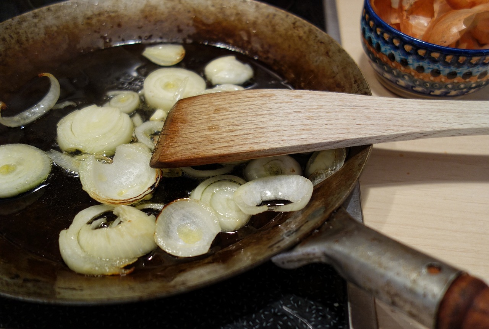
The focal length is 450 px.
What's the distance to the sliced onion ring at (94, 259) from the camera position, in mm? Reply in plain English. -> 229 mm, roughly.
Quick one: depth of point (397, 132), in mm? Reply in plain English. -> Maybe 253 mm.
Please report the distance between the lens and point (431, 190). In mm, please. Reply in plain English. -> Around 299 mm.
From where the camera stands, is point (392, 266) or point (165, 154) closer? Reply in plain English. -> Looks like point (392, 266).
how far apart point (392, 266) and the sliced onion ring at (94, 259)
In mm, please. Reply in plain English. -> Best guess: 144 mm.
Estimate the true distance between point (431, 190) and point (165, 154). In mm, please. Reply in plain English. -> Looks like 177 mm.
